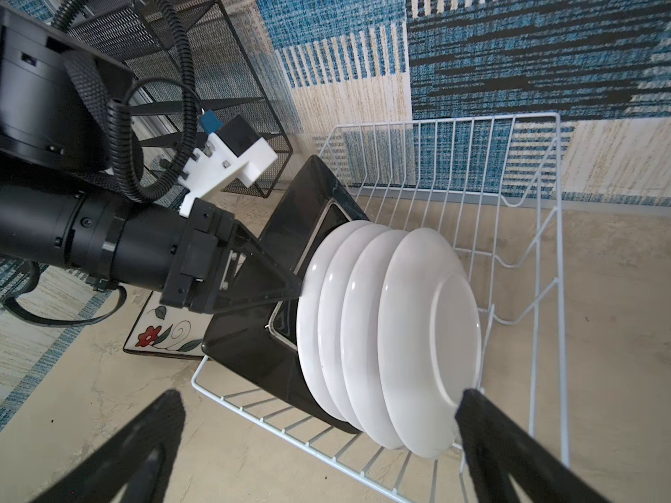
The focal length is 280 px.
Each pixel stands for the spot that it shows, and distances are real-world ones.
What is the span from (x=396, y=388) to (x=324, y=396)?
0.068 metres

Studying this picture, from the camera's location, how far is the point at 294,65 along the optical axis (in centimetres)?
47.2

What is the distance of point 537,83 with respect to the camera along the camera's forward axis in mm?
373

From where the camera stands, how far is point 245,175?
0.794 feet

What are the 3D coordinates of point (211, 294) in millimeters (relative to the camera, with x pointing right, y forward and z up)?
(-86, 190, -28)

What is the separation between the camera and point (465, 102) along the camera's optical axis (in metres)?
0.421

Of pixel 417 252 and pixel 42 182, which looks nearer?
pixel 42 182

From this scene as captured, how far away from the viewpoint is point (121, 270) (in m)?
0.177

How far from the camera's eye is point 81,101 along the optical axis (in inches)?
5.64

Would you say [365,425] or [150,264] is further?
[365,425]

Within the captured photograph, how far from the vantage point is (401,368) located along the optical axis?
0.732 feet

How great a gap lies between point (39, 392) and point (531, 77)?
95.3 centimetres

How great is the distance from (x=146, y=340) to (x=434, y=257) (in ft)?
1.619

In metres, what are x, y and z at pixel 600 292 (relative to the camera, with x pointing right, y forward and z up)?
(0.324, 0.365, -0.047)

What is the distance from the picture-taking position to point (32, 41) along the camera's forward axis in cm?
12.7

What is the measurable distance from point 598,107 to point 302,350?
0.452 metres

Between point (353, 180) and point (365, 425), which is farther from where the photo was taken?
point (353, 180)

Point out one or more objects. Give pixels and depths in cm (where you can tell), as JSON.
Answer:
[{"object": "black-backed square plate", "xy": [254, 357], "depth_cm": 23.2}, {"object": "white wire dish rack", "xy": [556, 261]}]
